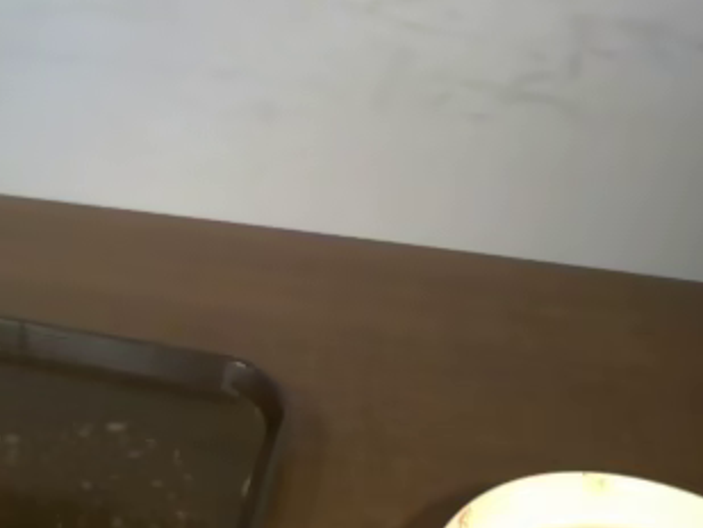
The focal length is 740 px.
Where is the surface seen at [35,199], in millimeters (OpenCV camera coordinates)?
(-275, -56, 622)

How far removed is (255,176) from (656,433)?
353mm

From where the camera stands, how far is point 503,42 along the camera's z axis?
0.568m

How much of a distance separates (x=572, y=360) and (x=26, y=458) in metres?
0.341

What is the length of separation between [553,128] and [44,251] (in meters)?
0.402

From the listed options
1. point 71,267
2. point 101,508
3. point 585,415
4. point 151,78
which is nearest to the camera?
point 101,508

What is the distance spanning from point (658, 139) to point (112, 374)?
1.462 feet

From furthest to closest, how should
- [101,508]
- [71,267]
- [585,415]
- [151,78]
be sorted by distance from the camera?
[151,78] → [71,267] → [585,415] → [101,508]

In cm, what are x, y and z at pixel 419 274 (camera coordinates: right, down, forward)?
(5.2, 0.9, 58.7)

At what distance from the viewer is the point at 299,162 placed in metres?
0.608

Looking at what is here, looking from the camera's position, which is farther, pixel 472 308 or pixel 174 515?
pixel 472 308

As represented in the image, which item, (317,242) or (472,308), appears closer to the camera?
(472,308)

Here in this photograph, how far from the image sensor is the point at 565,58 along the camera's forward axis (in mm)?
573

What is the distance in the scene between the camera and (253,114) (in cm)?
59.2

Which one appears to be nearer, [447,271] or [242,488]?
[242,488]

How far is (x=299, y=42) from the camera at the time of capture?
56.8cm

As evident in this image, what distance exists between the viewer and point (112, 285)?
0.506 m

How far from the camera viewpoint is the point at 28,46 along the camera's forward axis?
0.570 m

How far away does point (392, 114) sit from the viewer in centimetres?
59.1

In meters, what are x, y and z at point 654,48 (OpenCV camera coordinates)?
(0.219, -0.156, 0.569)

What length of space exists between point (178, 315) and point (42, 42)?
26.0cm

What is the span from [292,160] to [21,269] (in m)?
0.228

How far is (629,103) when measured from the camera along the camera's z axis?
23.06 inches
